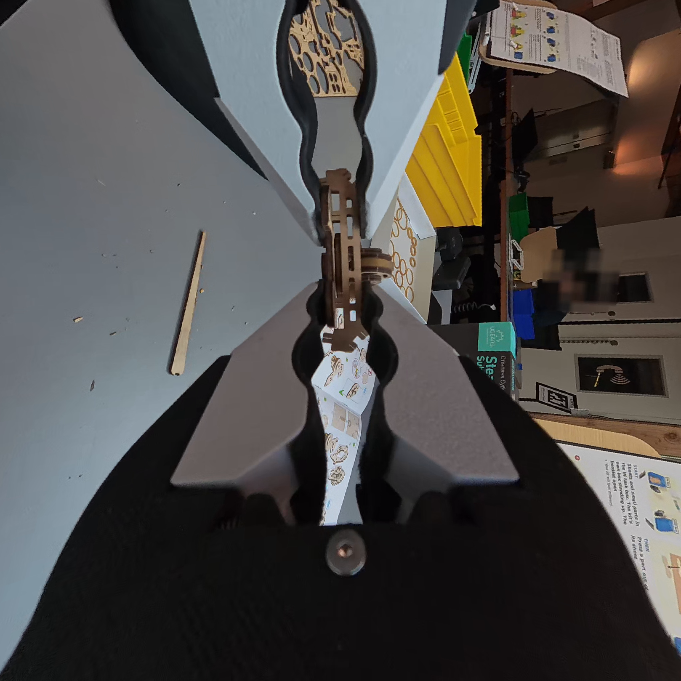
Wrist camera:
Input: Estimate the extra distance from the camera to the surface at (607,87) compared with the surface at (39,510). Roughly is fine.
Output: about 29 in
